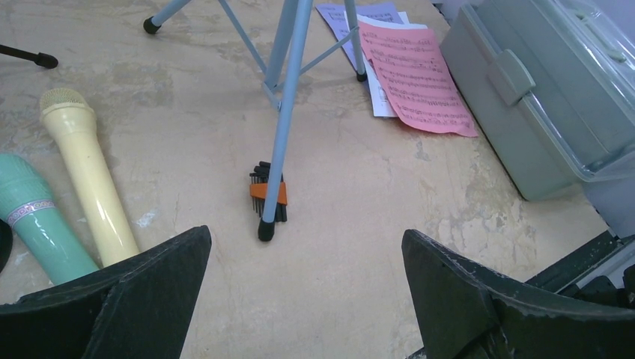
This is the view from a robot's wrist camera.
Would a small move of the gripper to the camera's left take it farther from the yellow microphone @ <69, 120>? no
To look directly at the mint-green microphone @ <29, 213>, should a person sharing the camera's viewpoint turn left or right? left
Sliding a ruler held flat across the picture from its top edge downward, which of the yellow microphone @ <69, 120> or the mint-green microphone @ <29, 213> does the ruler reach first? the yellow microphone
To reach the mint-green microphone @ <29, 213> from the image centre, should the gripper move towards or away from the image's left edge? towards
